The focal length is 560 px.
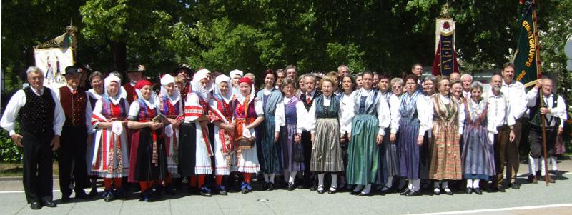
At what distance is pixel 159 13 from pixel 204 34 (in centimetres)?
114

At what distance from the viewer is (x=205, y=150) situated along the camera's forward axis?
25.7ft

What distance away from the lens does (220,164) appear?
7.93 meters

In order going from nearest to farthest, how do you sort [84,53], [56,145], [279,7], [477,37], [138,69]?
[56,145], [138,69], [477,37], [279,7], [84,53]

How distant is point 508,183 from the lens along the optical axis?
28.8 feet

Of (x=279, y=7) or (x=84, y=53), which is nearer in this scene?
(x=279, y=7)

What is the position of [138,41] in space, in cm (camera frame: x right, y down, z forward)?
(-315, -142, 1202)

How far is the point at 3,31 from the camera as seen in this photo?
499 inches

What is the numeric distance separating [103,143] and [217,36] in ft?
70.8

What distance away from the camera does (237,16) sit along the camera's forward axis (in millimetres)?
15453

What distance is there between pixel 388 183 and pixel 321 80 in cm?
180

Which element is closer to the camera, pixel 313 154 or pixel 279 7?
pixel 313 154

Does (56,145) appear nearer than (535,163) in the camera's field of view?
Yes

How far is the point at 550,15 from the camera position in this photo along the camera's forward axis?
1485 cm

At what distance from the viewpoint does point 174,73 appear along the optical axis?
30.1ft

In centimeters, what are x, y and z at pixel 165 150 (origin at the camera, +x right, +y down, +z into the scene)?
(-163, 58, 762)

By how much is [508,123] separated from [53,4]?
10.1 m

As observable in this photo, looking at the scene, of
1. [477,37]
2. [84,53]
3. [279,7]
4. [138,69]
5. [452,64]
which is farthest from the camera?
[84,53]

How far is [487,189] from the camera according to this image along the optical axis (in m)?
8.51

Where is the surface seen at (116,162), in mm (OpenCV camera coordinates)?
(-2231, 723, 7410)

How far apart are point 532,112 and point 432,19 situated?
4.43 m

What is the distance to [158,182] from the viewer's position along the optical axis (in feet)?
25.2

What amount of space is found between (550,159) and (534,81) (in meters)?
2.52
